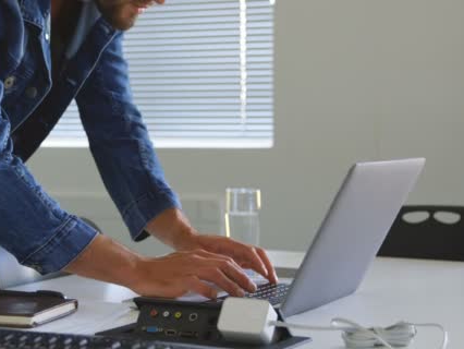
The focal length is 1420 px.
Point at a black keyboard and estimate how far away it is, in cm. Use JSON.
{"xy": [270, 292], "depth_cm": 229.3}
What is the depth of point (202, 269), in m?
2.121
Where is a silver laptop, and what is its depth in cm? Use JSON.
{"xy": [346, 235], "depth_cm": 216.6}
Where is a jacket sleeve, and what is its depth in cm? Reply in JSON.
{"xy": [122, 143], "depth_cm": 266.5}
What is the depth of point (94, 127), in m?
2.724
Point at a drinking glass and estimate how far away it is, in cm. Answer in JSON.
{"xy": [243, 214], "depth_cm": 272.5}
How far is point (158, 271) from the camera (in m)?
2.154
